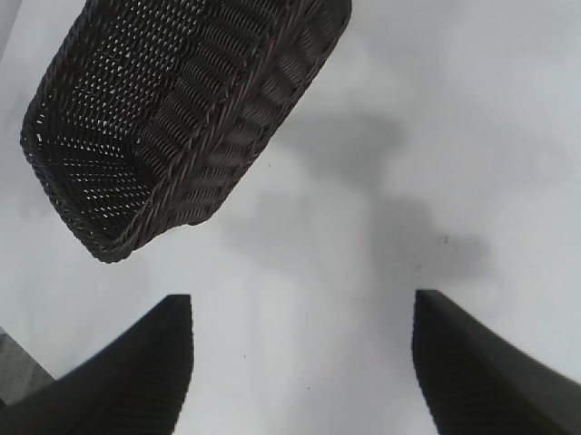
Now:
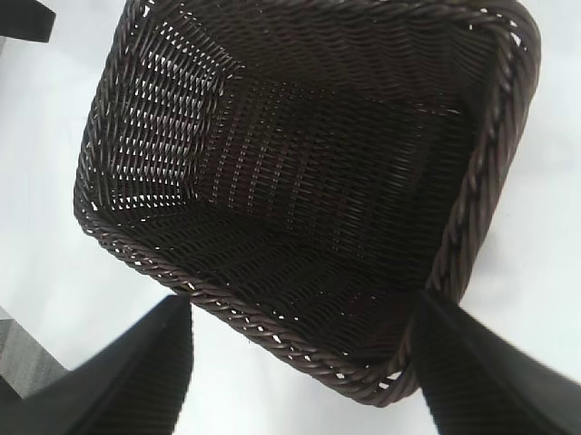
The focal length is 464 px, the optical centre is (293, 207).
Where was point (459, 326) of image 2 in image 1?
on the gripper
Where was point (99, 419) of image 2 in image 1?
on the gripper
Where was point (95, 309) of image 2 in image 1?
[85, 318]
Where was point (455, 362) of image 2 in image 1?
on the gripper
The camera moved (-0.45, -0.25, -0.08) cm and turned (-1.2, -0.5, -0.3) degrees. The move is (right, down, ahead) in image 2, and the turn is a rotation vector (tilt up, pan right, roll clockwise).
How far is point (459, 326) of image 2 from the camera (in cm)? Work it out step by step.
Same point in image 1: it moves with the camera, so can't triangulate
Depth ≈ 9.7 cm
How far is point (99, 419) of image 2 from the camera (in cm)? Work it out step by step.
Same point in image 1: it moves with the camera, so can't triangulate
Depth ≈ 6.9 cm
